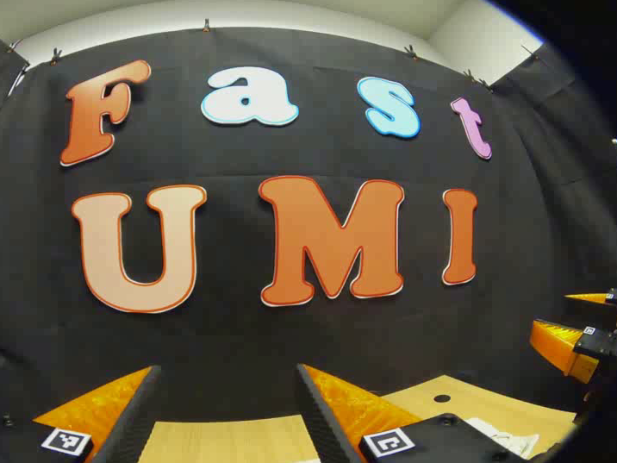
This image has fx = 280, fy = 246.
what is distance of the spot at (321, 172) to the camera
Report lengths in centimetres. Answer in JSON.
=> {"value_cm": 64.8}
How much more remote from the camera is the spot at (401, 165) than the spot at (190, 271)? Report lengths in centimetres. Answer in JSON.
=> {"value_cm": 17.8}
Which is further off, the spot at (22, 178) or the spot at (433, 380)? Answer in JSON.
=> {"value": "spot at (433, 380)"}
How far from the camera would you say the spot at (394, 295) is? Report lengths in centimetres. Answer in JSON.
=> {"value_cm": 68.1}
